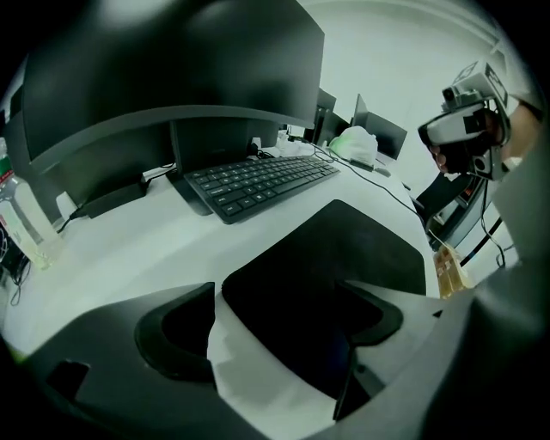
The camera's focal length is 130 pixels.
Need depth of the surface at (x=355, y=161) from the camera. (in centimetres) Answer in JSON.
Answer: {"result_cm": 58.4}
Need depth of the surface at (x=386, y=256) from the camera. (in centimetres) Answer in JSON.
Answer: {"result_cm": 14.3}
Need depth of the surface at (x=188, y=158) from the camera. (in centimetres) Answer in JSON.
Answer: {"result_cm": 20.4}
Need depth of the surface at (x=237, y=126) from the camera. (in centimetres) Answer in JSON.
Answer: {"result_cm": 24.7}
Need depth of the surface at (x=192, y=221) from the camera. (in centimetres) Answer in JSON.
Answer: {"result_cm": 15.2}
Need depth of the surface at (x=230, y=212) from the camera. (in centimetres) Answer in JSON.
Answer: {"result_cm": 13.8}
